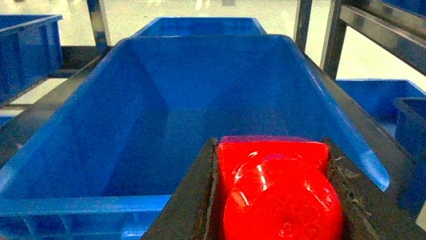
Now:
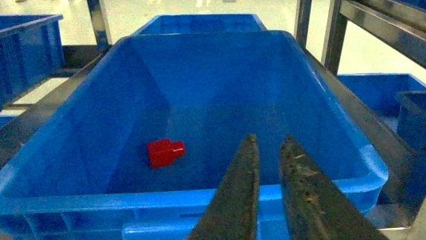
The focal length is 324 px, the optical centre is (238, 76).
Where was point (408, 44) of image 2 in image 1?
[407, 50]
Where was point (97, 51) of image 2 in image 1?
[96, 52]
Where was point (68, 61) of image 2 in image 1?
[67, 61]
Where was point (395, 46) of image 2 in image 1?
[394, 52]
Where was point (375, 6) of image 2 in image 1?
[375, 12]
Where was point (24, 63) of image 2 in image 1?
[22, 62]
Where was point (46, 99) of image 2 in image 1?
[45, 100]
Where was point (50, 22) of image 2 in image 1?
[49, 22]
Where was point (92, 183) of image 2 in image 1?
[90, 185]
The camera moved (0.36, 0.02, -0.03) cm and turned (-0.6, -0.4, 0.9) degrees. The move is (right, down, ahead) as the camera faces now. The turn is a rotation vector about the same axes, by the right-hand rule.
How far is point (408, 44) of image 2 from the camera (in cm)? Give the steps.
In image 1: (407, 50)
Lens distortion: small
Corrected for the turn = (407, 50) rotated by (0.6, 0.4, -0.9) degrees = (410, 44)
Shift in x = 410 - 408 = 2 px, too small to triangulate
Depth ≈ 65.8 cm
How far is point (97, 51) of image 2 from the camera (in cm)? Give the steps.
In image 1: (96, 52)
Lens distortion: small
Corrected for the turn = (96, 52) rotated by (0.6, 0.4, -0.9) degrees = (98, 51)
Shift in x = 98 - 97 = 1 px, too small to triangulate
Depth ≈ 109.3 cm
